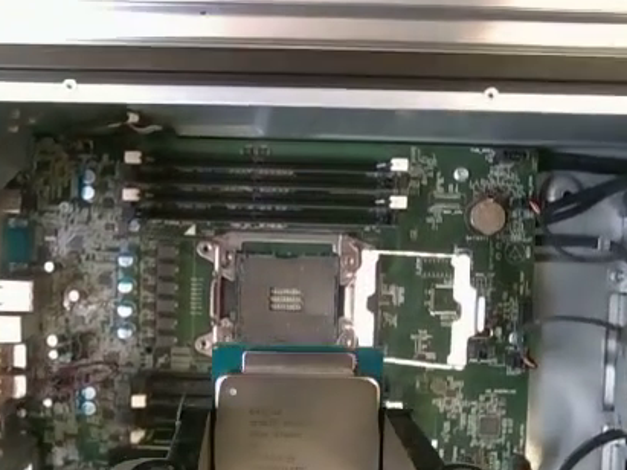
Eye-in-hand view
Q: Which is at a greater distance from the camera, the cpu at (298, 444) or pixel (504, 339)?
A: pixel (504, 339)
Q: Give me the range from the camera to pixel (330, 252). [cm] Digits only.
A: 35.1
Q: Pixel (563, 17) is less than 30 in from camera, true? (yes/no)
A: Yes
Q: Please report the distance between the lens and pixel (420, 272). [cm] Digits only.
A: 35.9
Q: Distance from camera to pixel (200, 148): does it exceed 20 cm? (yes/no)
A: Yes
